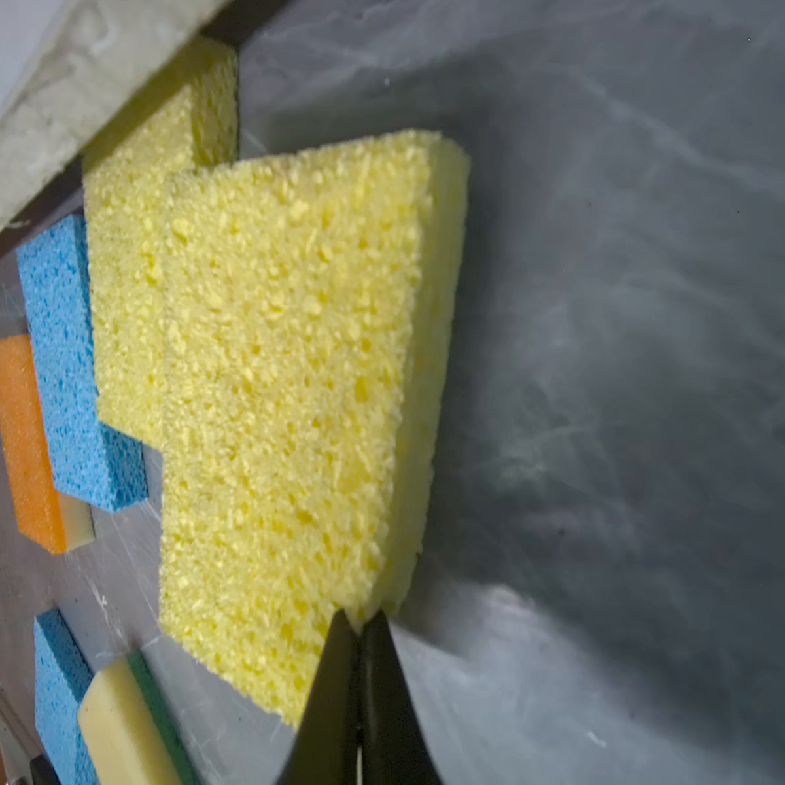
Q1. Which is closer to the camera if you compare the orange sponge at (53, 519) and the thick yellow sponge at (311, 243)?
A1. The thick yellow sponge

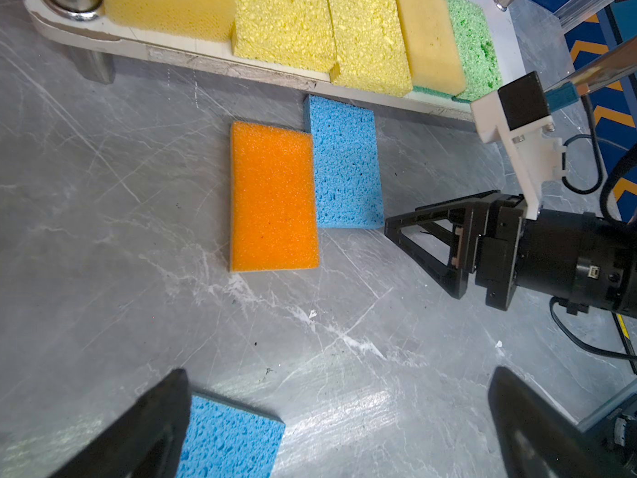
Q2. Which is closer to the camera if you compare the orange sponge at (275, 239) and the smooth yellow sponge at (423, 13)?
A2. The orange sponge

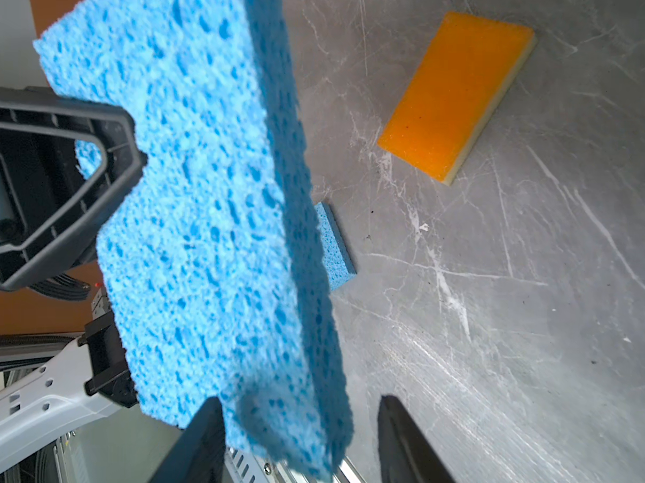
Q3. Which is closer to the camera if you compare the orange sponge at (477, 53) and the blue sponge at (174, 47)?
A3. The blue sponge

